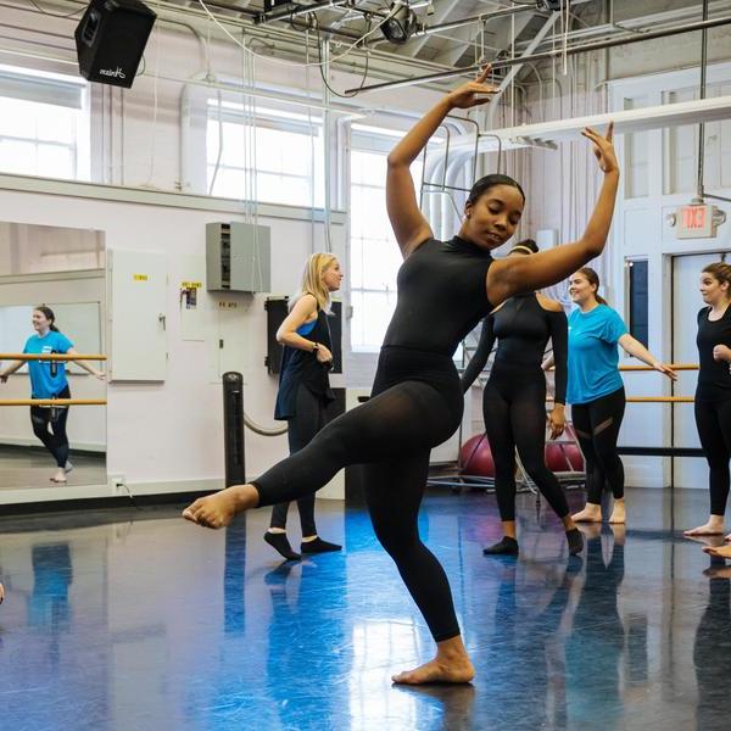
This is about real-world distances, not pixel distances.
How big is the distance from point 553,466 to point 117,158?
4423 millimetres

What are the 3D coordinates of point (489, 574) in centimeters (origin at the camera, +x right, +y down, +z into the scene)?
(56, 95, 550)

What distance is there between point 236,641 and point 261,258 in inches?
233

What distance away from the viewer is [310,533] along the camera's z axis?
6.22m

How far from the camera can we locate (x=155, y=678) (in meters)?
3.59

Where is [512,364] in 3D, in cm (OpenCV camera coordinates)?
(70, 0, 579)

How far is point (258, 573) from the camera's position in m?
5.57

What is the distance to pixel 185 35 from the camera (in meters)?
9.78

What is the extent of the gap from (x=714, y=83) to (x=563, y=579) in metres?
6.45

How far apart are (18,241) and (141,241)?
102 centimetres

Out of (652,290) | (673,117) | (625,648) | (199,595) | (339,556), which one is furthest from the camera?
(652,290)

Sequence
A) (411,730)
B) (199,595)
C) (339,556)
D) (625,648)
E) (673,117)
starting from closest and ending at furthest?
(411,730), (625,648), (199,595), (339,556), (673,117)

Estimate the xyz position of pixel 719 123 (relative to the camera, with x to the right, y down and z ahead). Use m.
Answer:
(3.06, -2.09, 10.44)

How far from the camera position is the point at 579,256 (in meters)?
3.01

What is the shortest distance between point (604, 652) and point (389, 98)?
8182 millimetres

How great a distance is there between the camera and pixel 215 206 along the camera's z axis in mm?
9609

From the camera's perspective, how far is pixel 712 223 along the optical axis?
9.48 m

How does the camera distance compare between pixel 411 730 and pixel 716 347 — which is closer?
pixel 411 730

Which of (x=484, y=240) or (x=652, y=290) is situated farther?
(x=652, y=290)

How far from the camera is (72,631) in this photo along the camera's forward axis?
14.1ft

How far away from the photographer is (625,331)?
7.20 m

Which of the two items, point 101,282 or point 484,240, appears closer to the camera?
point 484,240

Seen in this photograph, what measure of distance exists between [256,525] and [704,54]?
5.35 m
